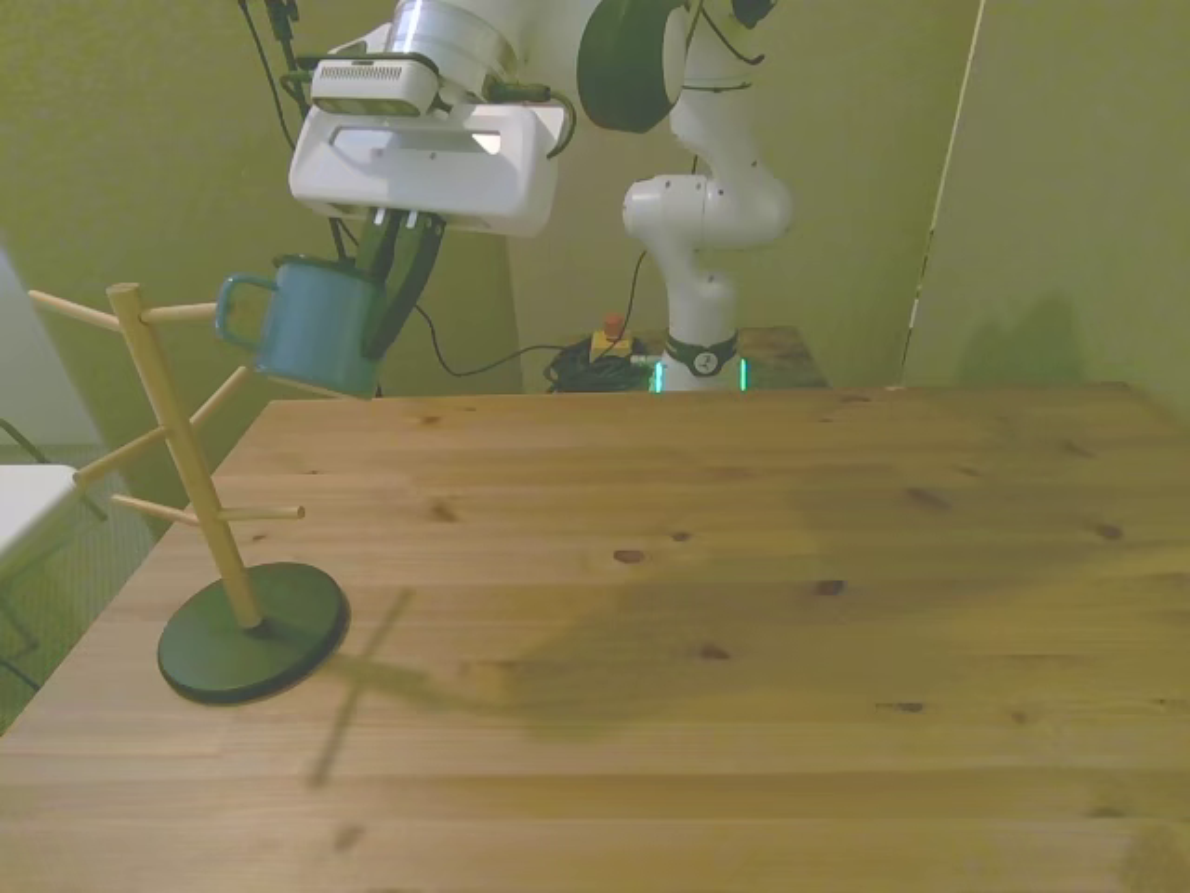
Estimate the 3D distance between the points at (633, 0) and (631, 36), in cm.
2.4
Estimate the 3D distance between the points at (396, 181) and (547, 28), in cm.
16.6
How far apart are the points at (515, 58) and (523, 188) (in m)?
0.122
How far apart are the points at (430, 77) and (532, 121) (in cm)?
7.7
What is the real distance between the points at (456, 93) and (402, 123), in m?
0.043
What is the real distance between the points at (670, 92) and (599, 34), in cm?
6.6
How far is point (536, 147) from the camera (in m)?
0.446
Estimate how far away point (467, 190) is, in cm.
45.8
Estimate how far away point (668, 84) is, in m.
0.535
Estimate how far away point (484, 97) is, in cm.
47.6
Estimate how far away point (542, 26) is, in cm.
52.9
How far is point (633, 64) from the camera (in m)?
0.514
